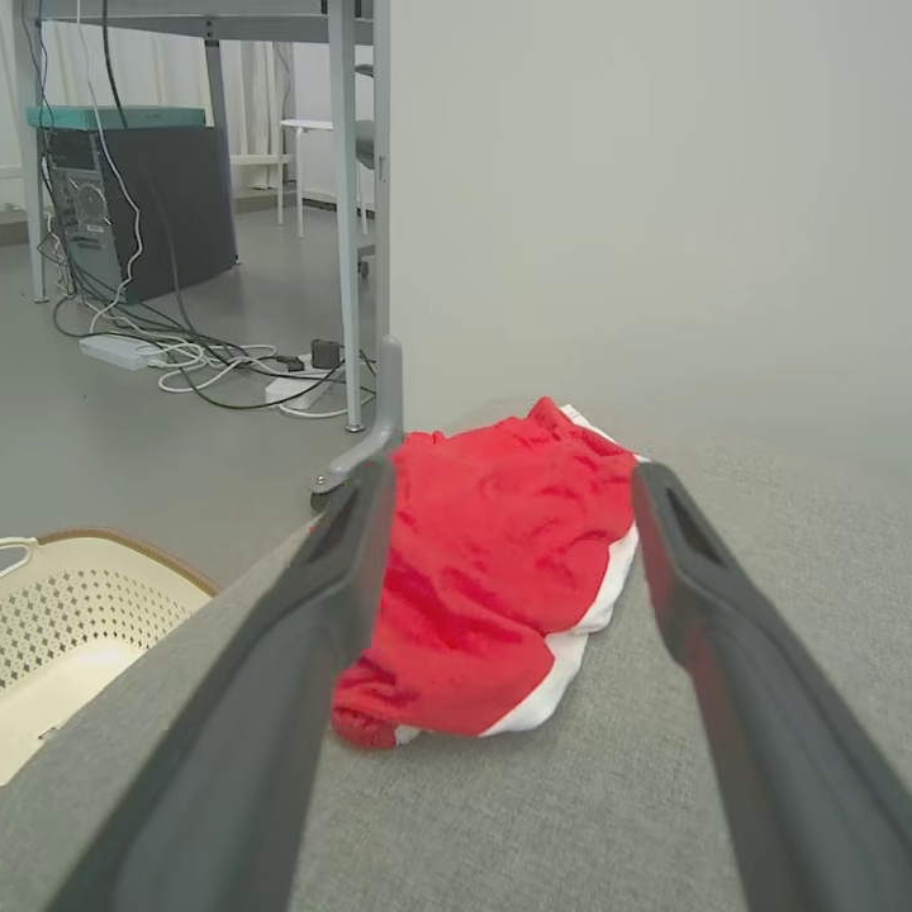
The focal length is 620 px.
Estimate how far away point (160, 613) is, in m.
0.648
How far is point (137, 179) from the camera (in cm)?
158.4
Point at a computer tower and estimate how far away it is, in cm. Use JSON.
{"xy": [170, 156], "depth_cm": 167.1}
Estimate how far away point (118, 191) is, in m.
1.543
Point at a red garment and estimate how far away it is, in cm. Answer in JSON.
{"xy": [513, 511], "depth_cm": 31.6}
